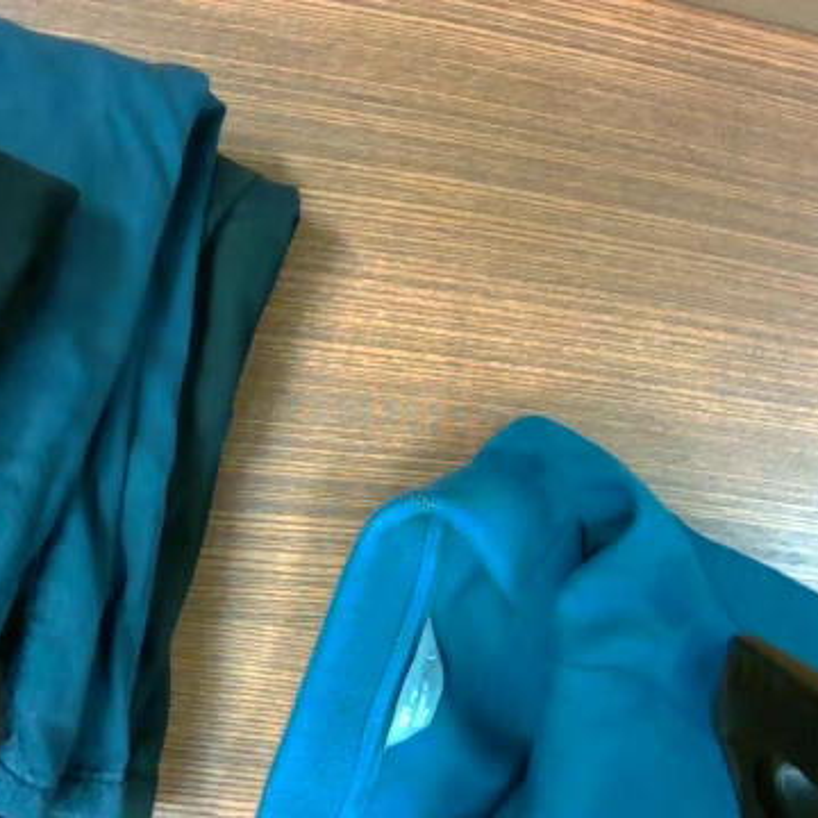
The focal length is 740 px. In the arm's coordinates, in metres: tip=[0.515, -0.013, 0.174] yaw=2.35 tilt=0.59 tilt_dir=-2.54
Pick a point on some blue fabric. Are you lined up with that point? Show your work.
Blue fabric: at (587, 605)
Spot straight below the gripper: (301, 559)
Offset right in the picture ~ 0.096 m
Offset up in the picture ~ -0.013 m
Picture right, in the arm's axes = (cos(yaw), sin(yaw)) = (cos(2.35), sin(2.35)) = (-0.703, 0.711)
Picture up, in the arm's axes = (-sin(yaw), cos(yaw)) = (-0.711, -0.703)
Move = offset right * picture right + offset up * picture up = 0.096 * (-0.703, 0.711) + (-0.013) * (-0.711, -0.703) = (-0.058, 0.077) m
Target = tip + move = (0.515, -0.013) + (-0.058, 0.077) = (0.457, 0.064) m
Distance to move = sqrt((-0.058)**2 + 0.077**2) = 0.096 m
Lined up (within 0.02 m)? 0.096 >= 0.02, so no
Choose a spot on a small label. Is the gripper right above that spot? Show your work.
Small label: at (421, 691)
Spot straight below the gripper: (301, 559)
Offset right in the picture ~ 0.041 m
Offset up in the picture ~ -0.044 m
Picture right, in the arm's axes = (cos(yaw), sin(yaw)) = (cos(2.35), sin(2.35)) = (-0.703, 0.711)
Picture up, in the arm's axes = (-sin(yaw), cos(yaw)) = (-0.711, -0.703)
Move = offset right * picture right + offset up * picture up = 0.041 * (-0.703, 0.711) + (-0.044) * (-0.711, -0.703) = (0.002, 0.060) m
Target = tip + move = (0.515, -0.013) + (0.002, 0.060) = (0.517, 0.047) m
Distance to move = sqrt(0.002**2 + 0.060**2) = 0.060 m
Lined up (within 0.02 m)? 0.060 >= 0.02, so no
